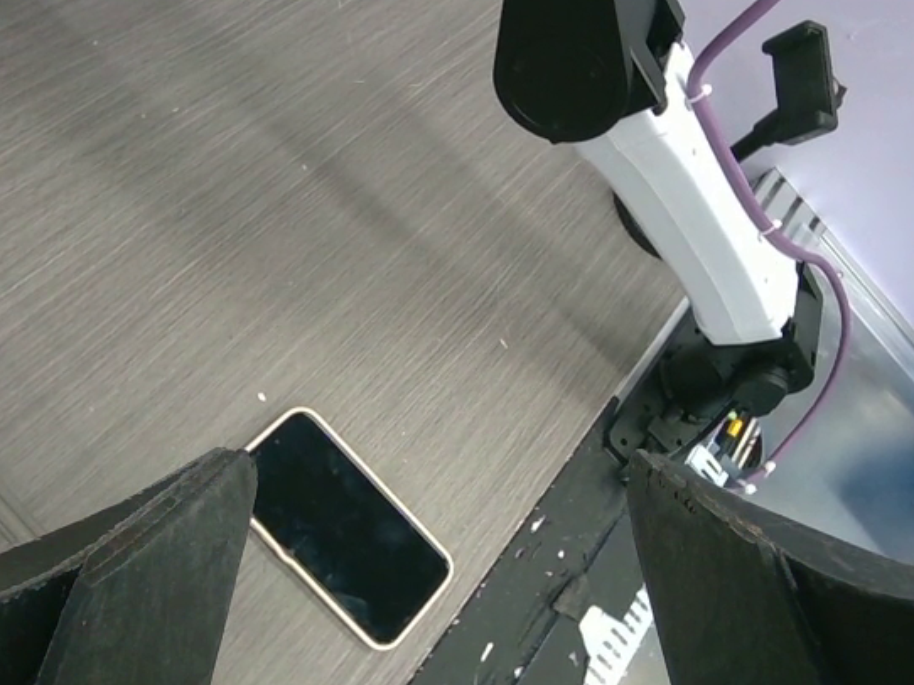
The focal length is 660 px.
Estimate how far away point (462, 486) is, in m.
0.459
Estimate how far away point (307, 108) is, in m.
0.487
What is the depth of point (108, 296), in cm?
39.5
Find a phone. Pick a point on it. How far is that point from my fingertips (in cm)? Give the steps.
Where the fingertips would meet: pixel (438, 464), depth ≈ 14.9 cm
Phone: pixel (326, 515), depth ≈ 40.6 cm
Ahead = object depth - fingertip depth = 40.6 - 14.9 = 25.7 cm
Right of the fingertips ≈ -7.5 cm
Down from the fingertips ≈ 6.3 cm
Distance = √(ahead² + right² + down²) = √(25.7² + (-7.5)² + 6.3²) = 27.5 cm
